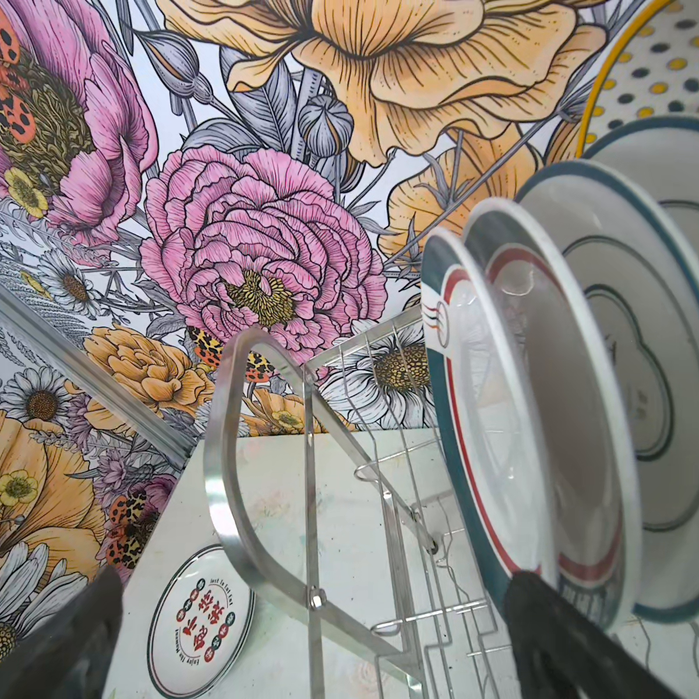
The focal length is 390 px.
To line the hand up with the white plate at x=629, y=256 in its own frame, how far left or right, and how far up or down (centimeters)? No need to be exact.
You'd move 11 cm right and 6 cm up.
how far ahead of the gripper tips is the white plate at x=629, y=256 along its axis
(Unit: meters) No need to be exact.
Approx. 0.07 m.
